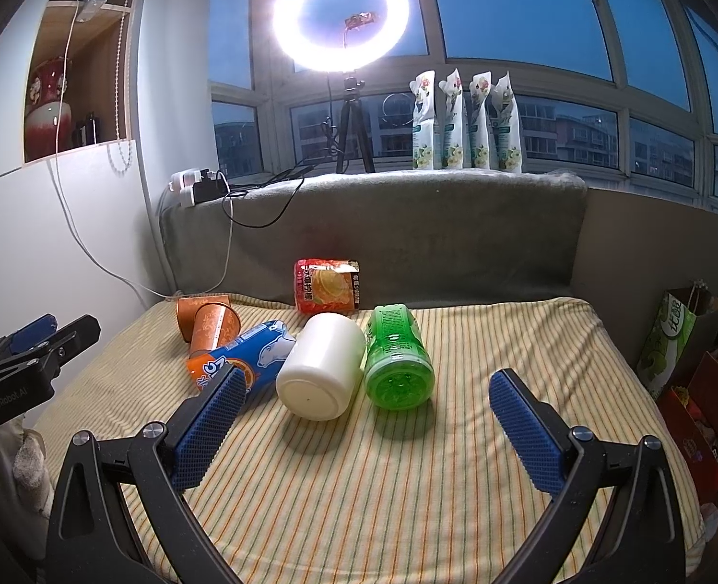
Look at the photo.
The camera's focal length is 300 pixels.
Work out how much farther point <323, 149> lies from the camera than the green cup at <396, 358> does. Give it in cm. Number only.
91.5

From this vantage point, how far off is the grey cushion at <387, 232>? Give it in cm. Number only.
45.5

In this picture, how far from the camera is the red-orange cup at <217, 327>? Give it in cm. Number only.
34.2

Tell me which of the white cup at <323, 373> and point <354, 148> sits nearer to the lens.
white cup at <323, 373>

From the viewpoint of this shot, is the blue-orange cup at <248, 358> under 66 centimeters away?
Yes.

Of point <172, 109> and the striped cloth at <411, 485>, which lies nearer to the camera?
striped cloth at <411, 485>

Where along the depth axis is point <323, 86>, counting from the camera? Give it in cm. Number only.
100.4

